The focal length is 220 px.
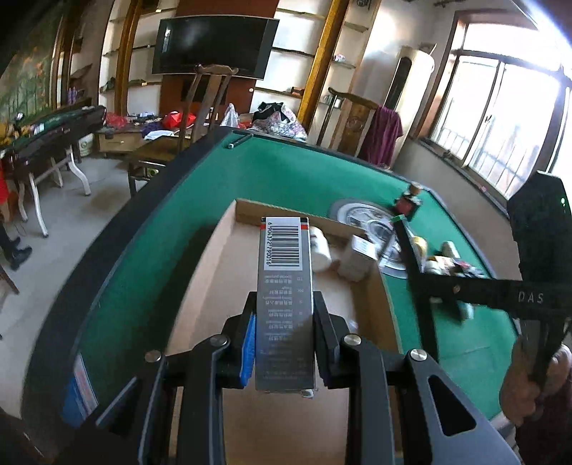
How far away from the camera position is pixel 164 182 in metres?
0.35

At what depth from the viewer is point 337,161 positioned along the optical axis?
66.0 centimetres

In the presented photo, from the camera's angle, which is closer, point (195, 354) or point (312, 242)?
point (195, 354)

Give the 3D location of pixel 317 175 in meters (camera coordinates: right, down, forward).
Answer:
(0.082, -0.165, 0.530)

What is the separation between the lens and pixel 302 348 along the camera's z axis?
9.2 cm

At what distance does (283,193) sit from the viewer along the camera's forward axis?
1.378 feet

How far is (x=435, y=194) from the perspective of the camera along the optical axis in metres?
0.75

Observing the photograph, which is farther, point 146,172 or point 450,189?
point 450,189

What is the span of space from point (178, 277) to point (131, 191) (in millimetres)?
1247

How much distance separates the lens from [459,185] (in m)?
1.20

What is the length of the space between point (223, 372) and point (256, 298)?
1.86 inches

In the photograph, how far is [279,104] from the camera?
5.325 feet

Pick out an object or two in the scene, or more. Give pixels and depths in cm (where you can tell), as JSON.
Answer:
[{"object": "marker", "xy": [240, 141], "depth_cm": 57.6}, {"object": "shallow cardboard tray", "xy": [222, 258], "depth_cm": 25.8}, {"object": "green felt table", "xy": [279, 182], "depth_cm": 45.0}, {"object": "barcode", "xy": [283, 245]}]

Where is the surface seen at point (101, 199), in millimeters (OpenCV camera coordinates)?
(-1462, -329, 1268)

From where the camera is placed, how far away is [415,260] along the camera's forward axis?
149mm

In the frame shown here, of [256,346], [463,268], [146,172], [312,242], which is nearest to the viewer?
[256,346]

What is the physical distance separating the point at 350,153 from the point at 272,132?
80.0cm

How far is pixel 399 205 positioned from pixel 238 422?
52.7 centimetres
